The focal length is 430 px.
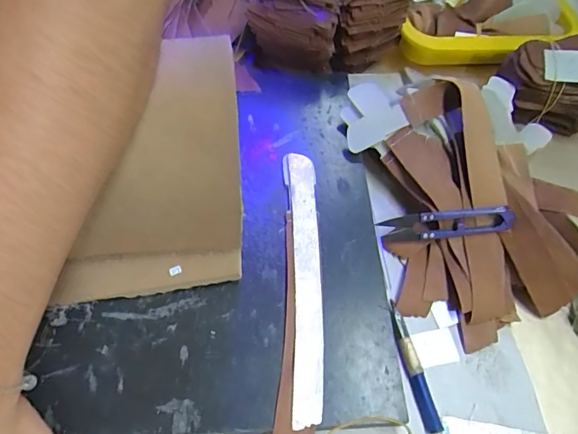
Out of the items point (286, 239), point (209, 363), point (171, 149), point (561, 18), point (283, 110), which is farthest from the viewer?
point (561, 18)

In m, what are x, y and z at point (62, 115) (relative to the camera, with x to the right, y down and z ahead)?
(-0.081, -0.036, 0.154)

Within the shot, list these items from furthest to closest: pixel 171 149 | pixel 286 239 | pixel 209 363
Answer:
pixel 286 239 > pixel 209 363 > pixel 171 149

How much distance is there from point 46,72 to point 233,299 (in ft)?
0.610

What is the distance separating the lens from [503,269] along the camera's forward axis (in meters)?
0.328

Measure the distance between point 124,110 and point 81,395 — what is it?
179mm

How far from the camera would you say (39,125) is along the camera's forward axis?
15.0 cm

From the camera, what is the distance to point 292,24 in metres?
0.377

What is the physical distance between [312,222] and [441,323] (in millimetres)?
120

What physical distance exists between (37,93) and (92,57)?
2.3 centimetres

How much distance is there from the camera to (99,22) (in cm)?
15.6

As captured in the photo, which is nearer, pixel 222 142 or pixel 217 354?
pixel 222 142

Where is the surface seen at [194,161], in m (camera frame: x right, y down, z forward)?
(-0.049, -0.029, 0.222)

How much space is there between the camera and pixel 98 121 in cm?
16.6

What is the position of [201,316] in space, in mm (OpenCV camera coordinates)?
(-58, 66, 287)

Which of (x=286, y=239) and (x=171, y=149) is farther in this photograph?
(x=286, y=239)

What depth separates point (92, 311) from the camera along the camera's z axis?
282 mm

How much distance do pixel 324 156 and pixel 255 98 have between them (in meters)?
0.087

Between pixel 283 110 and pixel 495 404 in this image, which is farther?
pixel 283 110

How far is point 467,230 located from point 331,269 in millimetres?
110

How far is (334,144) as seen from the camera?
370mm

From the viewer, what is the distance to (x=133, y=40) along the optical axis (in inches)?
6.67

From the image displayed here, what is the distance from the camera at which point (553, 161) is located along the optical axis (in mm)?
406
